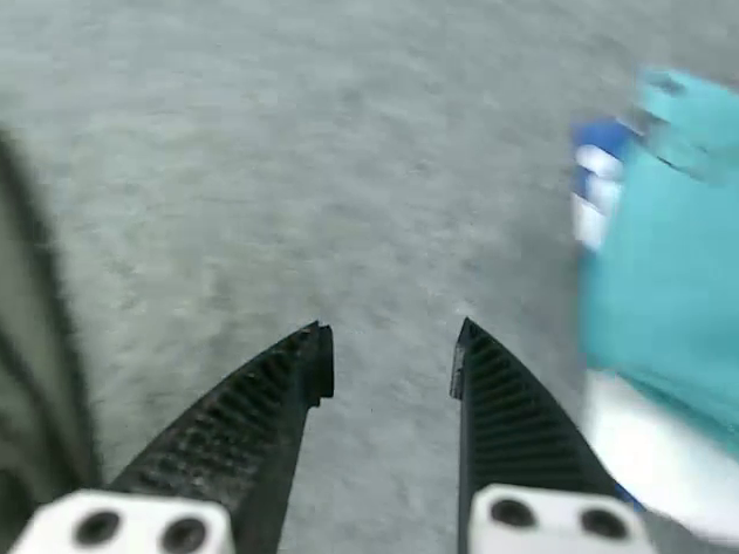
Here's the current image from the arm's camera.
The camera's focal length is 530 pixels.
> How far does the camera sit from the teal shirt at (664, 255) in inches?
About 7.2 in
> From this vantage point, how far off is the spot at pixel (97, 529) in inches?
About 2.9 in
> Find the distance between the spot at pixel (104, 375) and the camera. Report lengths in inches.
About 9.9 in
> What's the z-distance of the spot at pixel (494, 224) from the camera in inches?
About 9.6 in
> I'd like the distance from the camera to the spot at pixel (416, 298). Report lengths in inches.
About 9.6 in
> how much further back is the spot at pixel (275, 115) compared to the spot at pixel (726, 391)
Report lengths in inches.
About 3.8 in
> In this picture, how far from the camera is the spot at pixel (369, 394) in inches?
About 9.5 in
